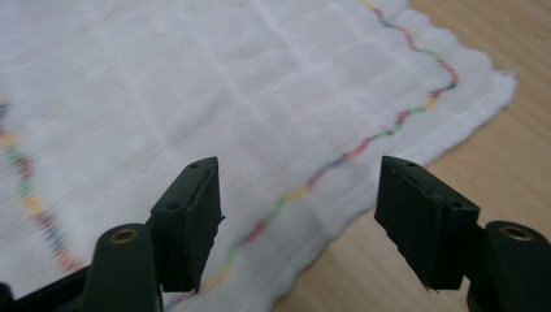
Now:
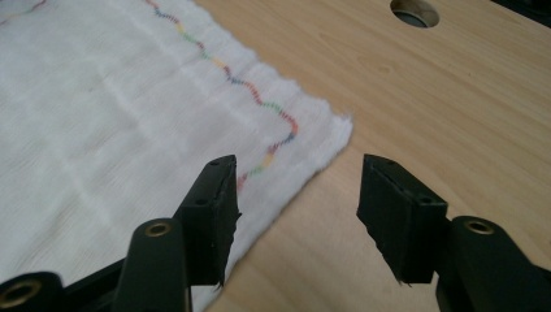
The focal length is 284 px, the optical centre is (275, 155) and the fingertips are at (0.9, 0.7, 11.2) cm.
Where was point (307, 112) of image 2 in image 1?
[467, 63]
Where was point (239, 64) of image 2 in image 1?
[390, 8]
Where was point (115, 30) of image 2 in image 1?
out of view
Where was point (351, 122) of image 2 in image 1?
[514, 79]
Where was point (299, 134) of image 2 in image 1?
[461, 83]
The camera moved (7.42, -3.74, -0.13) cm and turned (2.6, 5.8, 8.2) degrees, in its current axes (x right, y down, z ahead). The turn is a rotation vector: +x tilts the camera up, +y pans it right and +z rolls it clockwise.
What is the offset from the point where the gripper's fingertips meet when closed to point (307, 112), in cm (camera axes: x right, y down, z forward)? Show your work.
Match in image 1: (467, 63)
Lens distortion: small
Without the rotation = (467, 63) rotated by (-2.6, -5.8, -8.2) degrees = (413, 59)
Parallax in x = 413 − 307 = 106 px
Pixels from centre = 413 − 275 = 138 px
Depth = (focal length × move right − pixels from centre × move ahead) / parallax = (284 × 7.42 − 138 × (-0.13)) / 106 = (2107.28 − (-17.94)) / 106 = 2125.22 / 106 = 20.0 cm
Right of the camera = (x − centre x) × depth / focal length = (307 − 275) × 20.0 / 284 = 2.3 cm
Down from the camera = (y − centre y) × depth / focal length = (112 − 155) × 20.0 / 284 = -3.0 cm
Offset = (right, down, depth) − fingertips = (2.3, -3.0, 20.0) − (0.9, 0.7, 11.2) = (1.4, -3.7, 8.8) cm
Between the fingers? no
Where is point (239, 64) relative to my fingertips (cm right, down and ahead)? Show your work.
Match in image 1: (390, 8)
Lens distortion: small
Without the rotation = (390, 8) rotated by (-2.6, -5.8, -8.2) degrees = (336, 16)
Parallax in x = 336 − 239 = 97 px
Pixels from centre = 336 − 275 = 61 px
Depth = (focal length × move right − pixels from centre × move ahead) / parallax = (284 × 7.42 − 61 × (-0.13)) / 97 = (2107.28 − (-7.93)) / 97 = 2115.21 / 97 = 21.8 cm
Right of the camera = (x − centre x) × depth / focal length = (239 − 275) × 21.8 / 284 = -2.8 cm
Down from the camera = (y − centre y) × depth / focal length = (64 − 155) × 21.8 / 284 = -7.0 cm
Offset = (right, down, depth) − fingertips = (-2.8, -7.0, 21.8) − (0.9, 0.7, 11.2) = (-3.7, -7.7, 10.6) cm
Between the fingers? no
